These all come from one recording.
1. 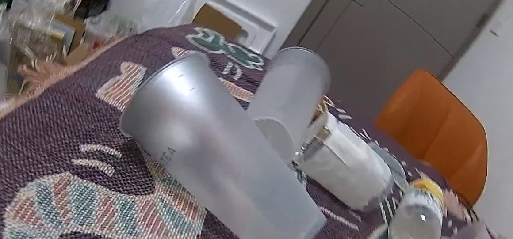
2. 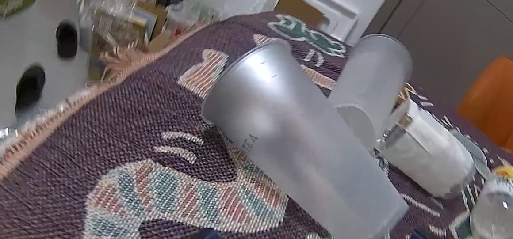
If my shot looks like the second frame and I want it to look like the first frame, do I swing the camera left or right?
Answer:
right
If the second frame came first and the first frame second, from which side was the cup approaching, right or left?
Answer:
right
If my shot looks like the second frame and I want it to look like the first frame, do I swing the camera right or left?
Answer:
right
